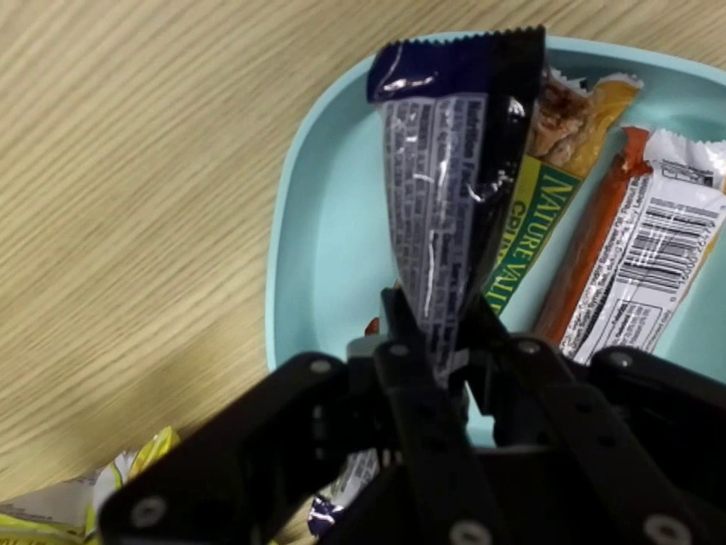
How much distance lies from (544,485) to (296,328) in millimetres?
165

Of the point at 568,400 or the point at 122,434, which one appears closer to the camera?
the point at 568,400

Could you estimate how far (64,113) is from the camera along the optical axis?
223 millimetres

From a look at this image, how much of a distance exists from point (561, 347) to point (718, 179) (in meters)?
0.079

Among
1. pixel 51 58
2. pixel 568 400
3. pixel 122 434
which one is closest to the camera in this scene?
pixel 568 400

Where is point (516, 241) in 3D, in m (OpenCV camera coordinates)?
(0.054, -0.011, 0.200)

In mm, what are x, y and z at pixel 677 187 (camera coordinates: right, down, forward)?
(106, -29, 192)

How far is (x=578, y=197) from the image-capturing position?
0.721 ft

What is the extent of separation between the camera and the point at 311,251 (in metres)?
0.237

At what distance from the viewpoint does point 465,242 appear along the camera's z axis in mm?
135

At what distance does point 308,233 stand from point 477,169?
0.113m

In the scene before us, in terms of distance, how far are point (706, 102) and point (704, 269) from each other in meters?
0.072

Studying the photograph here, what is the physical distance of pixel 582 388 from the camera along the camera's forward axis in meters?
0.105

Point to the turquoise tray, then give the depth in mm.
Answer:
(334, 226), 235 mm

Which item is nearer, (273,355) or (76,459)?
(273,355)

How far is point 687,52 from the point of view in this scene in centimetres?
20.2

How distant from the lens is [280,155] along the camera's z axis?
0.738 feet

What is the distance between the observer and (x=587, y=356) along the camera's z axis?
0.214 metres
